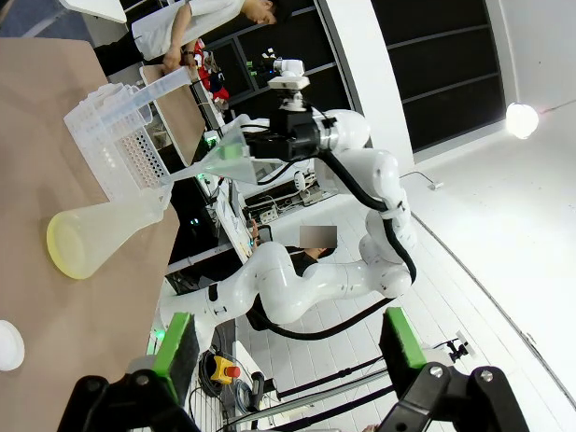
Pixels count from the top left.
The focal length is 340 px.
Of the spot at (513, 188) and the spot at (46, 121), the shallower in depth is the spot at (46, 121).
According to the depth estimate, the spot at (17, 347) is 25 cm from the camera.
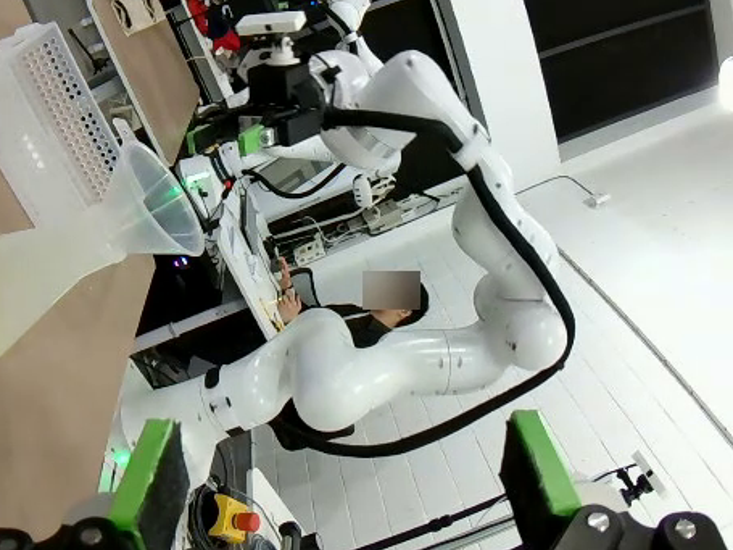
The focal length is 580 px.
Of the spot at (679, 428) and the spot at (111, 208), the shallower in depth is the spot at (111, 208).
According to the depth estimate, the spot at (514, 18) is 447 cm from the camera.
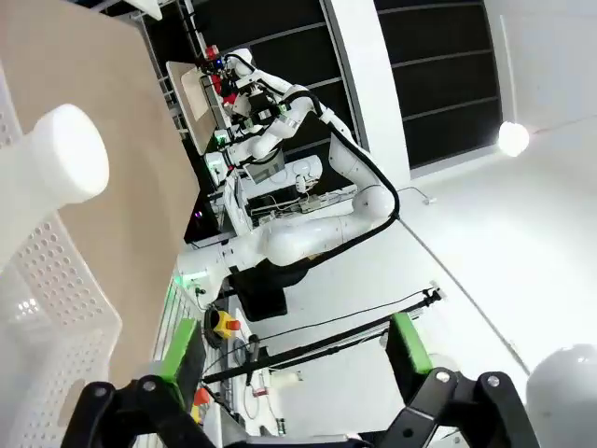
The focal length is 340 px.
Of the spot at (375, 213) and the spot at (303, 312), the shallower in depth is the spot at (375, 213).
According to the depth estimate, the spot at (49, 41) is 35 cm from the camera.
